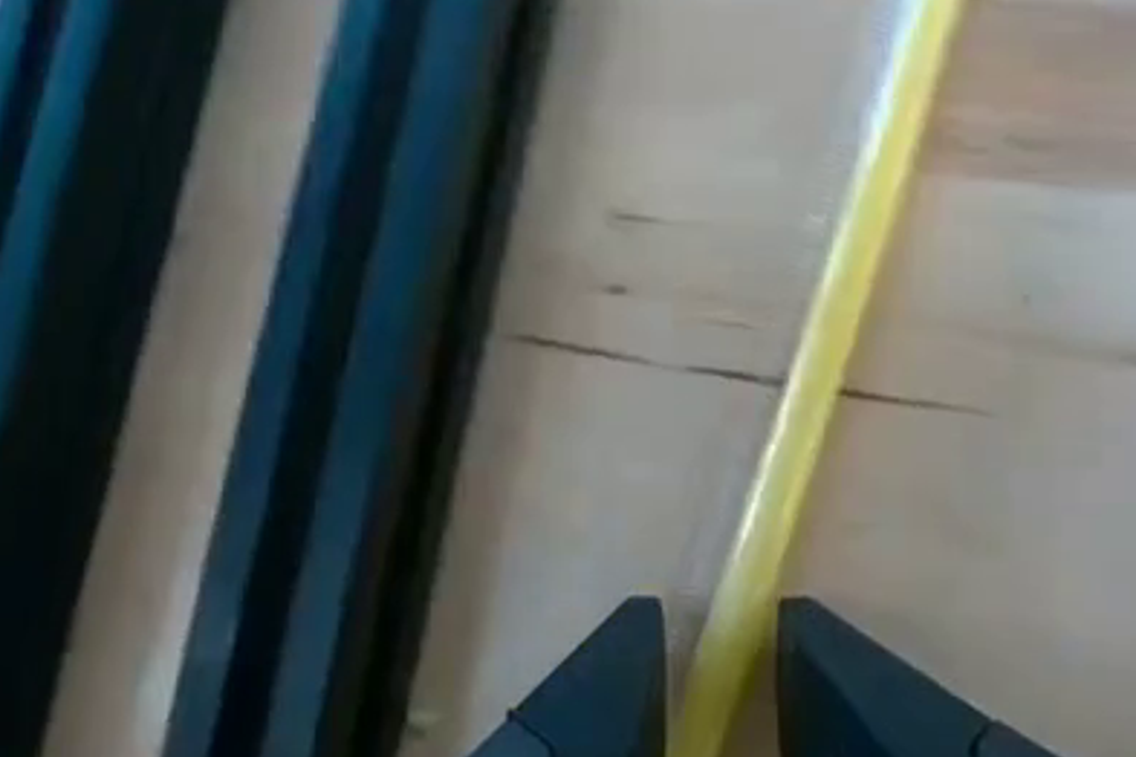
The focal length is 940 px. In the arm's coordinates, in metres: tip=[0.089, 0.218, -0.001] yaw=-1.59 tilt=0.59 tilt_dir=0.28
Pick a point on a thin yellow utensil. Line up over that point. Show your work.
Thin yellow utensil: at (738, 634)
Spot straight below the gripper: (732, 650)
Error right in the image ≈ 0.001 m
Error up in the image ≈ 0.002 m
Image right, in the arm's axes = (cos(yaw), sin(yaw)) = (cos(-1.59), sin(-1.59)) = (-0.019, -1.000)
Image up, in the arm's axes = (-sin(yaw), cos(yaw)) = (1.000, -0.019)
Move = error right * image right + error up * image up = 0.001 * (-0.019, -1.000) + 0.002 * (1.000, -0.019) = (0.002, -0.001) m
New position = tip + move = (0.089, 0.218) + (0.002, -0.001) = (0.091, 0.217) m
Length of the move = sqrt(0.002^2 + (-0.001)^2) = 0.002 m
Already lined up (within 0.02 m)? 0.002 < 0.02, so yes
